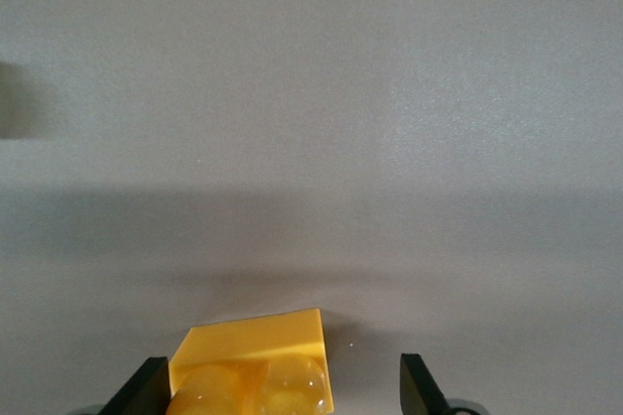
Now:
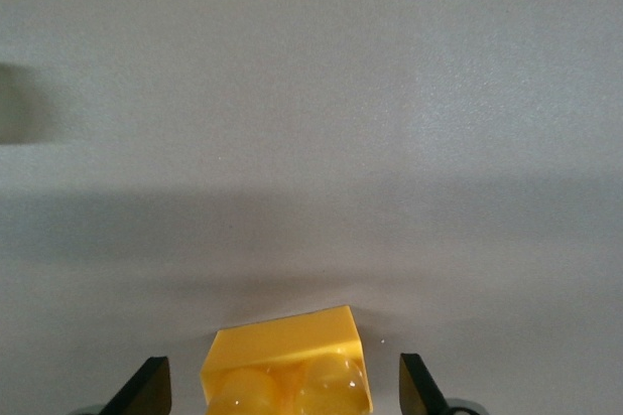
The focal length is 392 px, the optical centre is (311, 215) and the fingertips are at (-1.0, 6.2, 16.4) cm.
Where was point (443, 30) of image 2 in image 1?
[418, 47]
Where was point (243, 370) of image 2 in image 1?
[210, 366]
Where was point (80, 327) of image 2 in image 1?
[57, 320]
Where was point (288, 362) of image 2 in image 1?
[253, 360]
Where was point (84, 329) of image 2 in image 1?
[61, 322]
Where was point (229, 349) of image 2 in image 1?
[199, 345]
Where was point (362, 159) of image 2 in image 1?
[336, 167]
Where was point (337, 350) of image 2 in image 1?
[301, 350]
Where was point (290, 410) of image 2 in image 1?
[251, 406]
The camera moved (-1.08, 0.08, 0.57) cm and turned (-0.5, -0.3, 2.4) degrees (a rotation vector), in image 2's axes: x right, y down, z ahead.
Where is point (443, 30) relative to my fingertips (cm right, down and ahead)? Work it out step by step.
Match in image 1: (418, 47)
Lens distortion: small
Without the rotation = (418, 47) rotated by (0.5, 0.3, -2.4) degrees = (413, 38)
Shift in x = 413 - 443 = -30 px
Pixels from centre = 413 - 311 = 102 px
Depth = (focal length × move right - pixels from centre × move ahead) / shift = (392 × (-1.08) - 102 × 0.57) / (-30) = (-423.36 - 58.14) / (-30) = -481.5 / (-30) = 16.1 cm
Right of the camera = (x - centre x) × depth / focal length = (443 - 311) × 16.1 / 392 = 5.4 cm
Down from the camera = (y - centre y) × depth / focal length = (30 - 215) × 16.1 / 392 = -7.6 cm
From the fingertips = (right, down, depth) - fingertips = (5.4, -7.6, 16.1) - (-1.0, 6.2, 16.4) = (6.4, -13.8, -0.3) cm
Is that point where the fingertips would close? no
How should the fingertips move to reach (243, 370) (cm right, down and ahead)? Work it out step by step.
Match in image 1: (210, 366)
Lens distortion: small
Without the rotation = (210, 366) rotated by (0.5, 0.3, -2.4) degrees = (219, 366)
Shift in x = 219 - 243 = -24 px
Pixels from centre = 219 - 311 = -92 px
Depth = (focal length × move right - pixels from centre × move ahead) / shift = (392 × (-1.08) - (-92) × 0.57) / (-24) = (-423.36 - (-52.44)) / (-24) = -370.92 / (-24) = 15.5 cm
Right of the camera = (x - centre x) × depth / focal length = (243 - 311) × 15.5 / 392 = -2.7 cm
Down from the camera = (y - centre y) × depth / focal length = (370 - 215) × 15.5 / 392 = 6.1 cm
From the fingertips = (right, down, depth) - fingertips = (-2.7, 6.1, 15.5) - (-1.0, 6.2, 16.4) = (-1.7, -0.1, -0.9) cm
Is that point where the fingertips would close? yes
